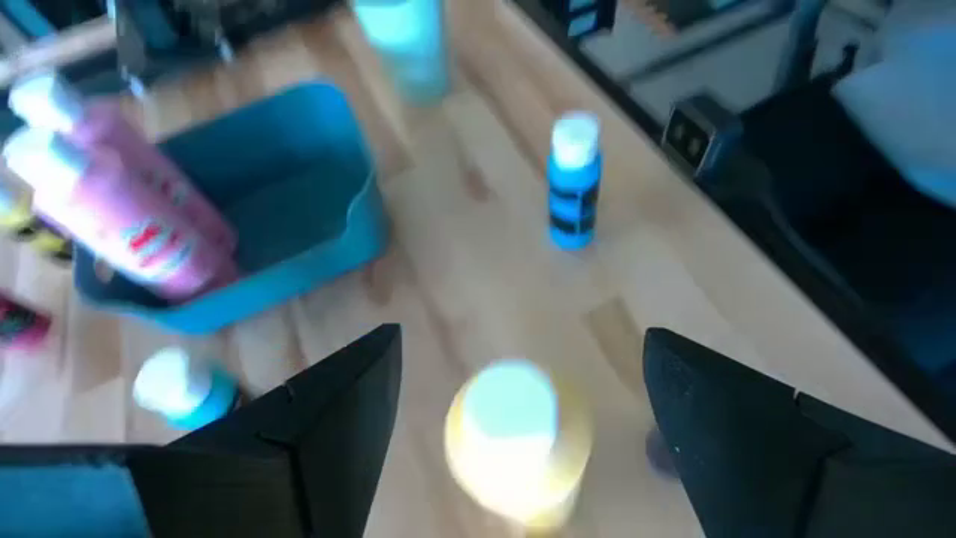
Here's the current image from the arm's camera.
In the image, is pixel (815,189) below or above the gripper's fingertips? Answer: above
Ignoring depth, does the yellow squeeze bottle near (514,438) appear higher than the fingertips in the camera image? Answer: no
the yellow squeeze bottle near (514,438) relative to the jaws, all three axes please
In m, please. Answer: 0.001 m left / 0.033 m down / 0.013 m forward
